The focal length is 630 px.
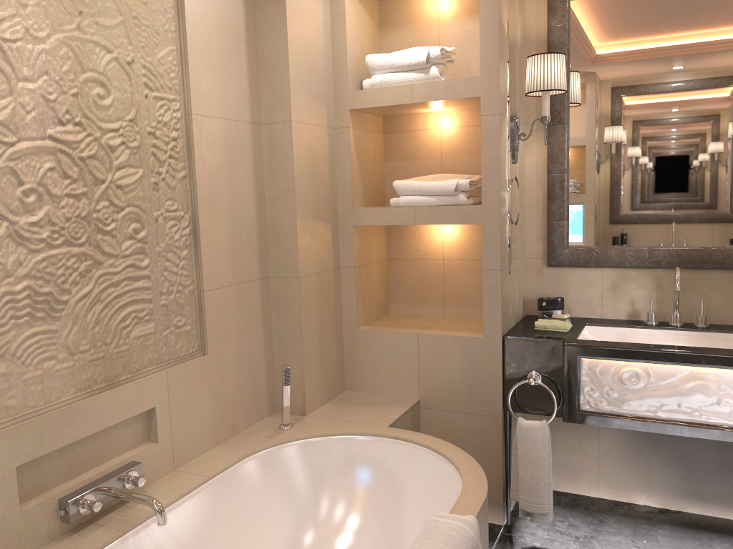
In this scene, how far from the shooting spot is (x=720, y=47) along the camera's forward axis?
2627 mm

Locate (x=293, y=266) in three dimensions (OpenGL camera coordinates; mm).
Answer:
(-307, 34, -2656)

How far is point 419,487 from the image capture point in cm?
235

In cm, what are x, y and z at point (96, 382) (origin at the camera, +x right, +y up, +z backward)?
(-82, -33, -194)

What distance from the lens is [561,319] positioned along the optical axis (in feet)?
9.32

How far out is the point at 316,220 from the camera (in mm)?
2772

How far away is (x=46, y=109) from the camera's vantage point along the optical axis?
1.76 m

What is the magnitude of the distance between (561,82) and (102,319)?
200 centimetres

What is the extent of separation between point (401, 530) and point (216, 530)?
2.21ft

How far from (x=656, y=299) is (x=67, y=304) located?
7.91 ft

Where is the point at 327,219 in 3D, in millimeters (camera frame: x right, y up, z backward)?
(-176, 250, -2859)

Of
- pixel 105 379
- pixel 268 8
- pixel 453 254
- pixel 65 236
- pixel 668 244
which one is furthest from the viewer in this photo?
pixel 453 254

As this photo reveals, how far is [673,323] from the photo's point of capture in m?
2.78

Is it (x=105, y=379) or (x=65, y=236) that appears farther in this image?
(x=105, y=379)

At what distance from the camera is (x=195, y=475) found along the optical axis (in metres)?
2.17

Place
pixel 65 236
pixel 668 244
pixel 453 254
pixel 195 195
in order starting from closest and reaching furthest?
pixel 65 236 → pixel 195 195 → pixel 668 244 → pixel 453 254

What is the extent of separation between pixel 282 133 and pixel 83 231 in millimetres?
978

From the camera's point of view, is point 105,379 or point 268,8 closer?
point 105,379

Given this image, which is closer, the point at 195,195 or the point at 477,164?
the point at 195,195

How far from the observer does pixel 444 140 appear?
10.1 feet

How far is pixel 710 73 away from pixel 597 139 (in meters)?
0.50

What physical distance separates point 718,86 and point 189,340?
7.78ft

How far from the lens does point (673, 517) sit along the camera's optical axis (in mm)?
2811
